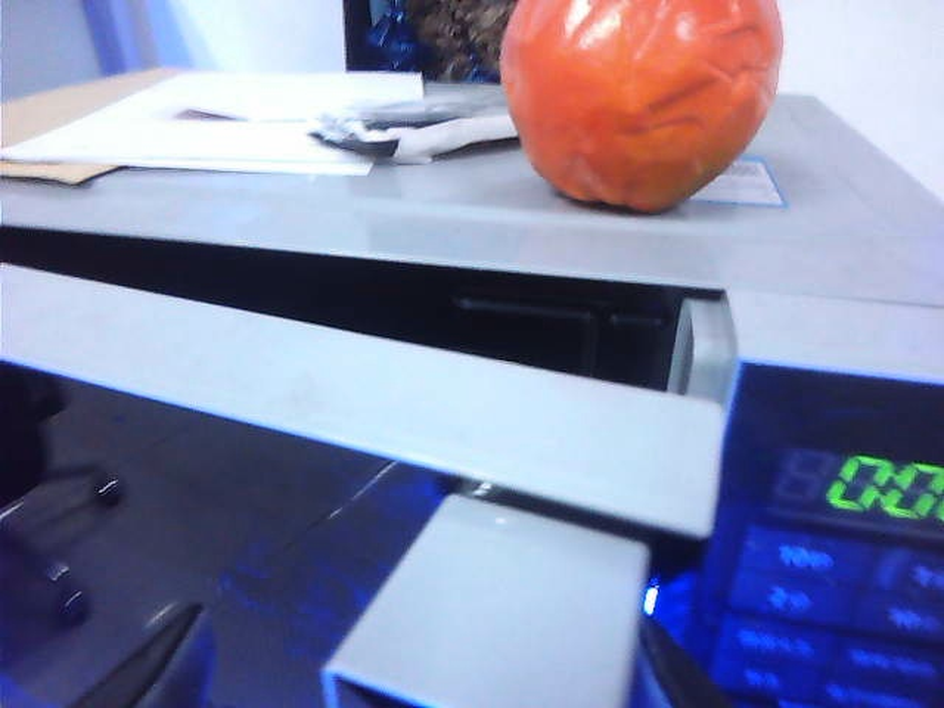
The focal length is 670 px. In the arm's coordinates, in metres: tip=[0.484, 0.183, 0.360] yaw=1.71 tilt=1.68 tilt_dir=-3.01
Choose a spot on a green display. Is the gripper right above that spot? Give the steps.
Green display: at (900, 490)
Spot straight below the gripper: (417, 612)
Gap right in the image ≈ 0.098 m
Gap up in the image ≈ 0.050 m
Image right, in the arm's axes = (cos(yaw), sin(yaw)) = (cos(1.71), sin(1.71)) = (-0.139, 0.990)
Image up, in the arm's axes = (-sin(yaw), cos(yaw)) = (-0.990, -0.139)
Move = gap right × image right + gap up × image up = 0.098 × (-0.139, 0.990) + 0.050 × (-0.990, -0.139) = (-0.063, 0.090) m
New position = tip + move = (0.484, 0.183) + (-0.063, 0.090) = (0.421, 0.273) m
Distance to move = √((-0.063)² + 0.090²) = 0.110 m
Lined up (within 0.02 m)? 0.110 ≥ 0.02, so no
